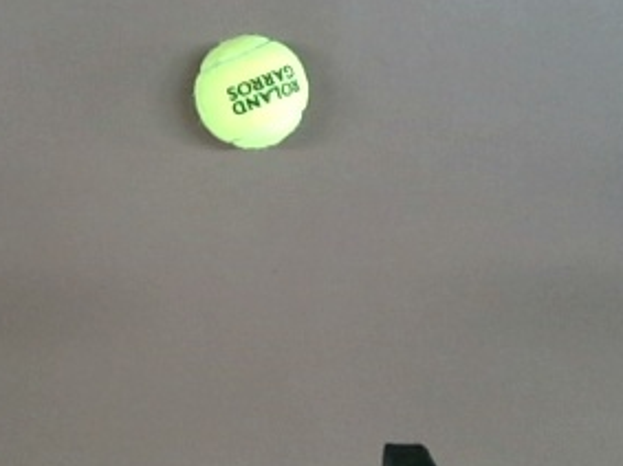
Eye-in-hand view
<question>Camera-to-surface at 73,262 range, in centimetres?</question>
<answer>It's 55.3 cm away.</answer>
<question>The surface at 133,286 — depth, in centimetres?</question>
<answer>Somewhere near 56.4 cm.</answer>
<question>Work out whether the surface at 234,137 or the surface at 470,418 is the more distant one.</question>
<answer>The surface at 470,418 is the more distant one.</answer>
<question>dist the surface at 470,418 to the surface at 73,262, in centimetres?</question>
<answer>I'd say 29.1 cm.</answer>
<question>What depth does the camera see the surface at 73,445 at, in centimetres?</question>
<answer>Somewhere near 58.3 cm.</answer>
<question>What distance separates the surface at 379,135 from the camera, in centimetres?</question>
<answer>56.5 cm.</answer>
